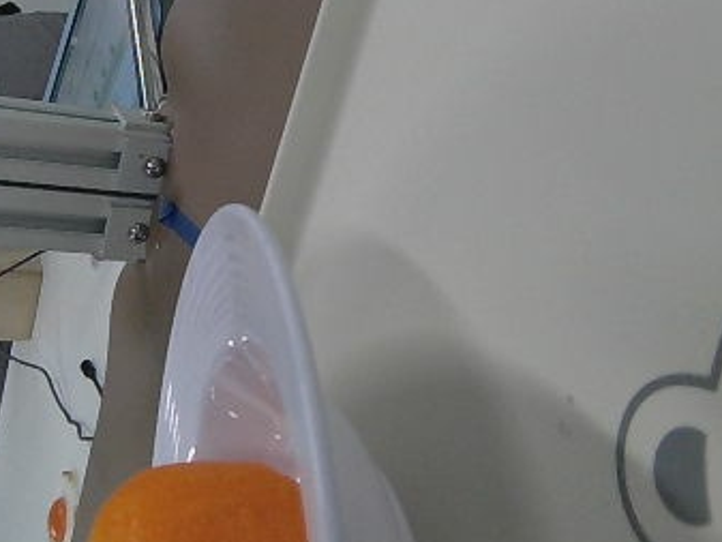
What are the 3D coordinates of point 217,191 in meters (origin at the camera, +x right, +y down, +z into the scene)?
(-0.058, -0.032, 0.394)

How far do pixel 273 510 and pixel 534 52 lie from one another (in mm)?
120

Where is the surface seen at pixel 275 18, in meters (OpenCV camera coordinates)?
(-0.031, -0.094, 0.359)

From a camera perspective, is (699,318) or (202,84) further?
(202,84)

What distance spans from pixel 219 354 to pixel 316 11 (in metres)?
0.141

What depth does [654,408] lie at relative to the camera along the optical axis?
0.648ft

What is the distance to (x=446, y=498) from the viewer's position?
0.251 meters

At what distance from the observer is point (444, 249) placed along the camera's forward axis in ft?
0.847

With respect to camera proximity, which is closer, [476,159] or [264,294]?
[264,294]

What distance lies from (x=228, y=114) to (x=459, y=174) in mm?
162

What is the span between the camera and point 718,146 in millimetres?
187

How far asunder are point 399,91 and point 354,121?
0.026 m

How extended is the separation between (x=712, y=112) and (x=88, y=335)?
72.3cm

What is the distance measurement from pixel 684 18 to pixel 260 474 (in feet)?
0.391

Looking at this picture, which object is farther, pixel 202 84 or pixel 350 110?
pixel 202 84

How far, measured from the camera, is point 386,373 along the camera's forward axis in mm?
277

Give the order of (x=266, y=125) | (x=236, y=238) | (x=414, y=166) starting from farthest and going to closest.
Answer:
1. (x=266, y=125)
2. (x=414, y=166)
3. (x=236, y=238)

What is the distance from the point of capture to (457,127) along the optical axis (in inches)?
10.10

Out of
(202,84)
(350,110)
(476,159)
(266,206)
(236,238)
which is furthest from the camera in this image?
(202,84)

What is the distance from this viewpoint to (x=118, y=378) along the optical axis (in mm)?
484

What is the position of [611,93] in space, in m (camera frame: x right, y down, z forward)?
(0.052, -0.037, 0.210)

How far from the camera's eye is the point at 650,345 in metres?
0.199

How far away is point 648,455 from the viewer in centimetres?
19.9
